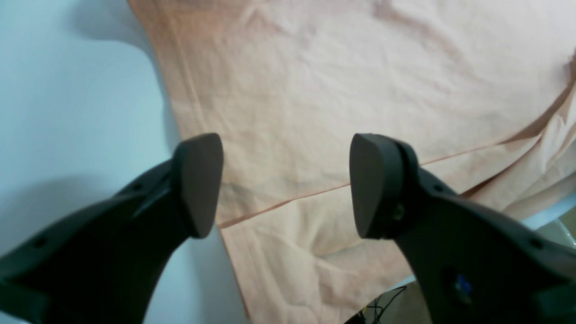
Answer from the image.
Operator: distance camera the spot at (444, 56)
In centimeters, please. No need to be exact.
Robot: About 22 centimeters.
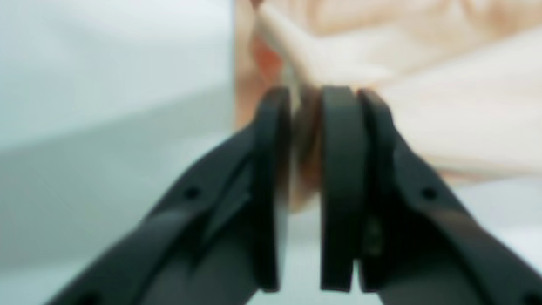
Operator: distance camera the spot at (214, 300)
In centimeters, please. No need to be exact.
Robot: About 9 centimeters.
